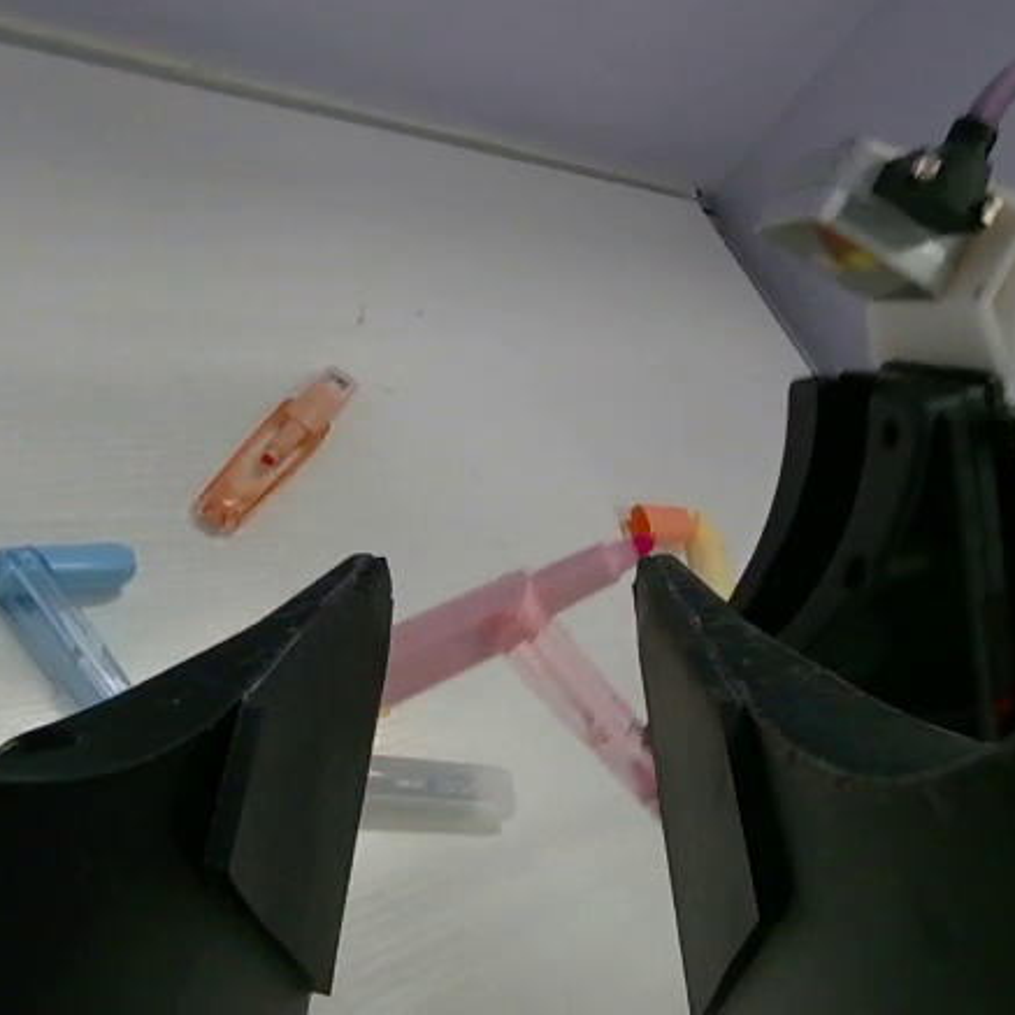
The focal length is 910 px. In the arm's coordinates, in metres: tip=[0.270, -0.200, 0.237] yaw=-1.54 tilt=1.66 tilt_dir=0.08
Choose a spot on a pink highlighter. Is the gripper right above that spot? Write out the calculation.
Pink highlighter: pixel (505, 618)
Where the gripper would land: (155, 955)
Gap right in the image ≈ 0.027 m
Gap up in the image ≈ 0.031 m
Image right, in the arm's axes = (cos(yaw), sin(yaw)) = (cos(-1.54), sin(-1.54)) = (0.031, -1.000)
Image up, in the arm's axes = (-sin(yaw), cos(yaw)) = (1.000, 0.031)
Move = gap right * image right + gap up * image up = 0.027 * (0.031, -1.000) + 0.031 * (1.000, 0.031) = (0.032, -0.026) m
Target = tip + move = (0.270, -0.200) + (0.032, -0.026) = (0.302, -0.226) m
Distance to move = sqrt(0.032^2 + (-0.026)^2) = 0.041 m
Lined up (within 0.02 m)? 0.041 >= 0.02, so no
